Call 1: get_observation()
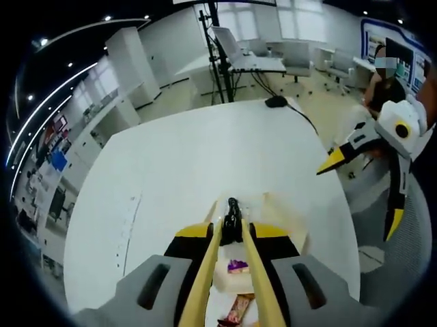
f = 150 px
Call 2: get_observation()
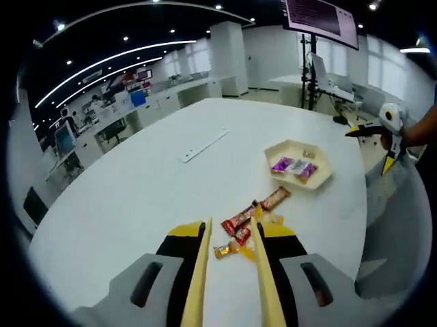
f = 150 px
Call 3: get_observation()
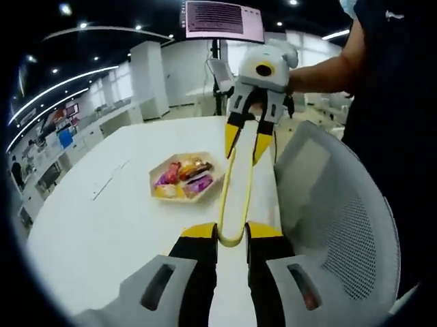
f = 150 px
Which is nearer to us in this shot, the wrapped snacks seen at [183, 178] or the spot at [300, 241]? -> spot at [300, 241]
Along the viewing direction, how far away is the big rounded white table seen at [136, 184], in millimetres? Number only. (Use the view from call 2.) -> 423
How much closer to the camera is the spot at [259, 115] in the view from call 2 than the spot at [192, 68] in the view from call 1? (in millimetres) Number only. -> 905
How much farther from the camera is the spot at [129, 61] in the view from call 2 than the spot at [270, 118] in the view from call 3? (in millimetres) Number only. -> 3800
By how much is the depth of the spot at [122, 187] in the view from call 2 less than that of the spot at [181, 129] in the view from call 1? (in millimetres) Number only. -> 162
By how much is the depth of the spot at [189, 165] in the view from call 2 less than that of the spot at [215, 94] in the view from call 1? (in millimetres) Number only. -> 2031
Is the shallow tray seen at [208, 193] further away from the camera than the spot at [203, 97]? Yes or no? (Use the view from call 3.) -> No.
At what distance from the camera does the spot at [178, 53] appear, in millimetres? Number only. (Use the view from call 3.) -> 3473
